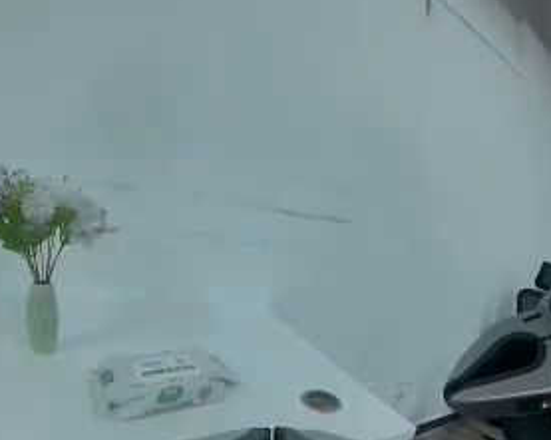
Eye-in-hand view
1. Compute the norm of the vector from pixel (548, 325) to the pack at pixel (156, 383).
A straight line from pixel (548, 325) to the pack at pixel (156, 383) would be 18.0 in long.
2. depth check: the pack at pixel (156, 383) vs pixel (466, 303), which is farther
When the pack at pixel (156, 383) and pixel (466, 303) are compared by camera distance, the farther is pixel (466, 303).
3. Find the depth of pixel (243, 311).
The distance from the camera to pixel (243, 311) is 34.4 in.
4. In this photo, does pixel (494, 106) lie less than 30 in from the point the shot was taken from? Yes or no?
no
5. Does pixel (261, 437) sit beyond the 2.1 in mark from the camera? Yes or no?
yes
6. So how far away from us is pixel (428, 194) in this picture?
Pixel (428, 194) appears at a camera distance of 48.9 in.
7. Which object lies further away from the lens, pixel (548, 325) or pixel (223, 429)?
Of pixel (548, 325) and pixel (223, 429), the one with the larger depth is pixel (223, 429).
